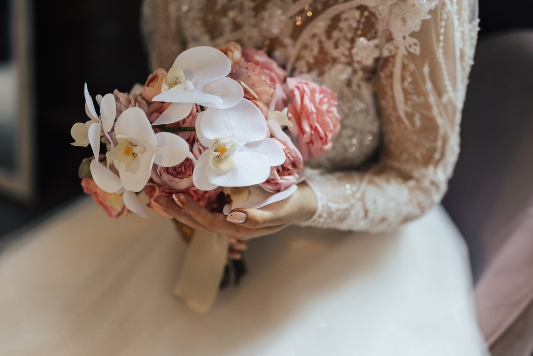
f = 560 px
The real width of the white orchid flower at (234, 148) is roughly eight centimetres.
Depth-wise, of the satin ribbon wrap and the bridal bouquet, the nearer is the bridal bouquet.
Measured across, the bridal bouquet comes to twenty-four centimetres.
